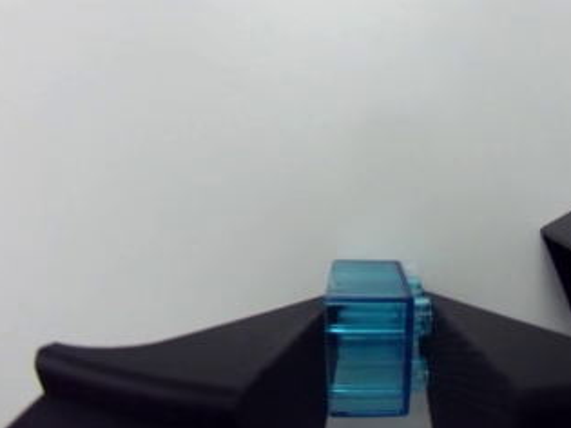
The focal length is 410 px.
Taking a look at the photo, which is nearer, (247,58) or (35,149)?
(247,58)

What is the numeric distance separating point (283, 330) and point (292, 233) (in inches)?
1.99

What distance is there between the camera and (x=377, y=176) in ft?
0.361

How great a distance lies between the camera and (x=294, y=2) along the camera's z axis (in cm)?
10.9

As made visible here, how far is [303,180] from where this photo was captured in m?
0.116

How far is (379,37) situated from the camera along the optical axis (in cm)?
10.4

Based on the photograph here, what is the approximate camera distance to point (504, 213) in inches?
4.03

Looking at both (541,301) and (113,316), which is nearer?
(541,301)

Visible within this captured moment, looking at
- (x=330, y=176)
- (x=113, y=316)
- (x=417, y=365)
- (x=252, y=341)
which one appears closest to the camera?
(x=252, y=341)

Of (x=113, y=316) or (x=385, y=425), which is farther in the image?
(x=113, y=316)

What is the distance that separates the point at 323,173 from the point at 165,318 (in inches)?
2.90

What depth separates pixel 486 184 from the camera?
4.04 inches

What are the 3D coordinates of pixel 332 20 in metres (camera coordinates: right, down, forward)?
(0.011, -0.055, 0.107)

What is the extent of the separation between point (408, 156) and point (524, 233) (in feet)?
0.132

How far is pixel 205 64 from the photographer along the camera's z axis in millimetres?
118

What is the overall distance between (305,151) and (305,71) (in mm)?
23

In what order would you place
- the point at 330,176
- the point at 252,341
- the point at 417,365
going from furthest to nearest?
the point at 330,176 > the point at 417,365 > the point at 252,341

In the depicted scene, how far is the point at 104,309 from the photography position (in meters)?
0.143

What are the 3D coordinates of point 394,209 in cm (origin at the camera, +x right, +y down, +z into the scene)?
(3.0, -0.1, 11.0)

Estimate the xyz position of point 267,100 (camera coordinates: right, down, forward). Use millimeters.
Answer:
(-6, -32, 115)

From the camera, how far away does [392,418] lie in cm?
12.0

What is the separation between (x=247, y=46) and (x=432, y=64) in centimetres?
5.4

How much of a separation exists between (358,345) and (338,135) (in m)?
0.056
